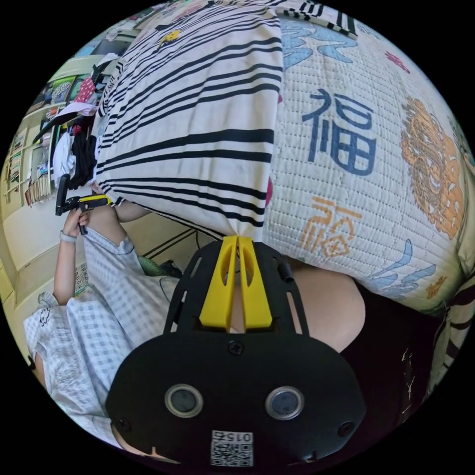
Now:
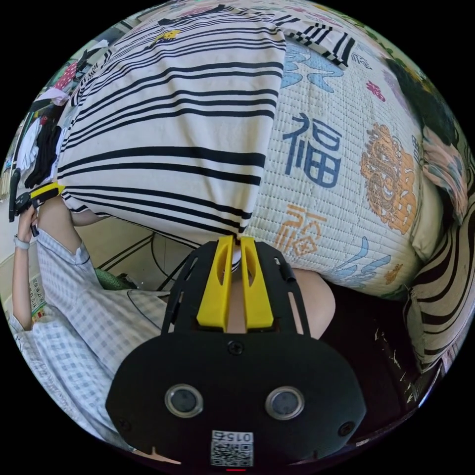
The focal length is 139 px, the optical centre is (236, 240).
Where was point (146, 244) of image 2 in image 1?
[191, 233]
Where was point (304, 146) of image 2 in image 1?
[328, 126]
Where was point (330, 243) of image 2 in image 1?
[366, 245]
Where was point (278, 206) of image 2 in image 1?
[302, 199]
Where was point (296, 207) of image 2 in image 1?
[323, 199]
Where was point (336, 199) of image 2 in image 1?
[373, 190]
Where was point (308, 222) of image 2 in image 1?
[338, 218]
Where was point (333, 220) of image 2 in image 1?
[370, 217]
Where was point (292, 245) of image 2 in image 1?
[321, 244]
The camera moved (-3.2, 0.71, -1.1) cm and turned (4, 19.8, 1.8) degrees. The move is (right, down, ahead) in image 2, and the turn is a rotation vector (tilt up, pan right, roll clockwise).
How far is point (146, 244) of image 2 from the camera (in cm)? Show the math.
Match in image 1: (191, 233)
Lens distortion: too large to triangulate
Estimated depth ~ 75.1 cm
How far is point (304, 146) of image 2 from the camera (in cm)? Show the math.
Match in image 1: (328, 126)
Lens distortion: too large to triangulate
Estimated depth ~ 13.4 cm
